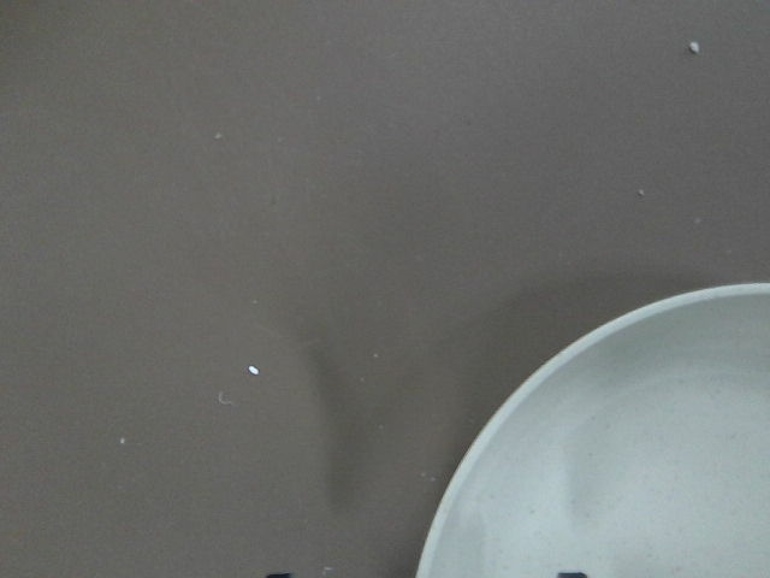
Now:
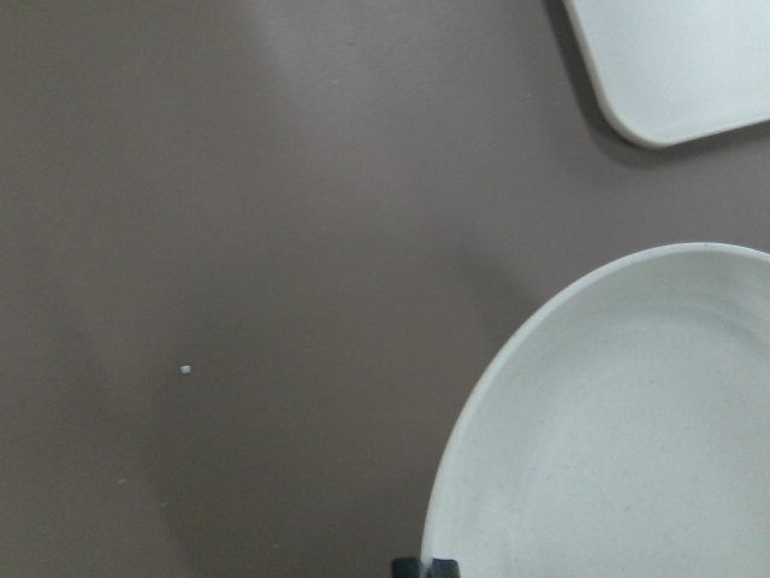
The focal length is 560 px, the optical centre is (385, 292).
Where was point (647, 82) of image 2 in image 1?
out of view
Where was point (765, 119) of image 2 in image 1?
out of view
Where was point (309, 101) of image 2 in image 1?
out of view
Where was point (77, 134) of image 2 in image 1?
out of view
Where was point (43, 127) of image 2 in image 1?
out of view
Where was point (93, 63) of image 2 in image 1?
out of view
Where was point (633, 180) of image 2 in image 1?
out of view
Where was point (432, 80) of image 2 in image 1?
out of view
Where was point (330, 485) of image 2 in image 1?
out of view
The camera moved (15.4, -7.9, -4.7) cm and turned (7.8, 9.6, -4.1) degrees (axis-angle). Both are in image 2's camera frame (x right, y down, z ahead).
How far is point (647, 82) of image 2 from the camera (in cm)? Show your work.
Same point in image 1: out of view, so can't triangulate
Depth ≈ 33.1 cm
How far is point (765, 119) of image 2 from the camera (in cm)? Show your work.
Same point in image 1: out of view, so can't triangulate
Depth ≈ 34.4 cm
